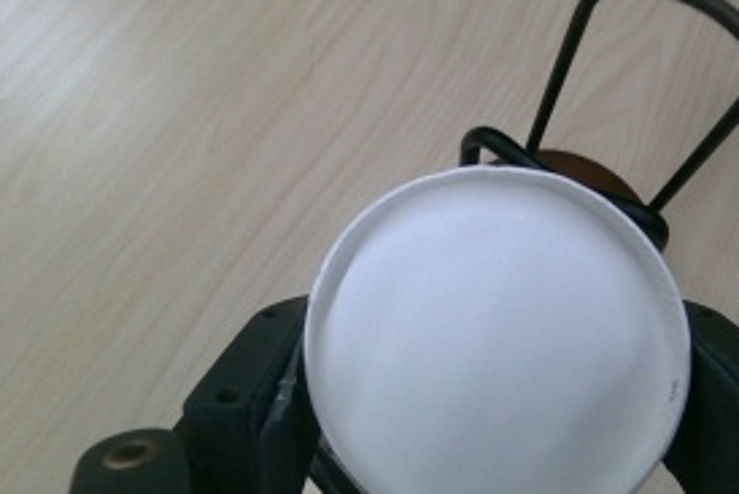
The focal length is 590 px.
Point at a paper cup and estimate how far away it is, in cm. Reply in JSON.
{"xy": [494, 338], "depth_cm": 8.1}
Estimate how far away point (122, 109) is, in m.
0.32
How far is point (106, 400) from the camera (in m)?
0.27
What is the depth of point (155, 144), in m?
0.31
